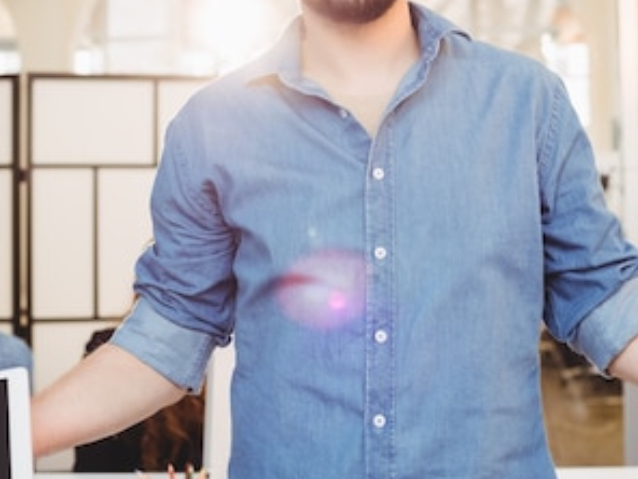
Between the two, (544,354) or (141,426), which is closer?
(141,426)

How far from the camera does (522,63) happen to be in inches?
53.0

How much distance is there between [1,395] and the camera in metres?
1.35

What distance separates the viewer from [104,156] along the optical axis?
4.13m

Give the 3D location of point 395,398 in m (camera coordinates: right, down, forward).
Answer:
(0.09, 0.18, 1.23)

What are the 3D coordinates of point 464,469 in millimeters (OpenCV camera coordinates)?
(162, 255, 1233)

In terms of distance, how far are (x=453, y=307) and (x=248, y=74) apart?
40 cm

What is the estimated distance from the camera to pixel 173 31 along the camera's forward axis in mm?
4081

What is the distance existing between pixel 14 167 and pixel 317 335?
3.09 metres

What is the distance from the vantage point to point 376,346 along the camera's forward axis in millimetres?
1236

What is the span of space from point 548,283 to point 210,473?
101 cm

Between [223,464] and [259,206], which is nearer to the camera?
[259,206]

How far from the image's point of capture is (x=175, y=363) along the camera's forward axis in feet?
4.68

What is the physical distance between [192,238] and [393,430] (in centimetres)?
36

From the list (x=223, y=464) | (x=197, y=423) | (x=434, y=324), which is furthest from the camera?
(x=197, y=423)

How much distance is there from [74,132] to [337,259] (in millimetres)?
3027

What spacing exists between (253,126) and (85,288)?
9.65 feet

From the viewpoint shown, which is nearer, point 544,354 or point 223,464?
point 223,464

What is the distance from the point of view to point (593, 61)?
4076mm

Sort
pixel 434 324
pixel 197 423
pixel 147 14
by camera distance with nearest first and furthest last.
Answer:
pixel 434 324 < pixel 197 423 < pixel 147 14

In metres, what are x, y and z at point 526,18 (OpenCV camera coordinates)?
(0.78, -0.83, 4.03)

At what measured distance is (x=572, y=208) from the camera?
1.33 metres

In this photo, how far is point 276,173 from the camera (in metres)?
1.29
